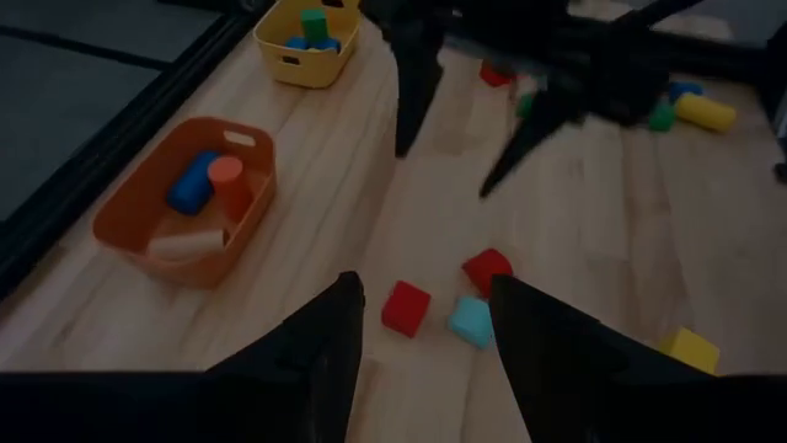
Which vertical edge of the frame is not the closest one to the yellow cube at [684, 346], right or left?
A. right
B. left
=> B
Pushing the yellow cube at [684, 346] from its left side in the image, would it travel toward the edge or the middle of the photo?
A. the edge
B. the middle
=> A
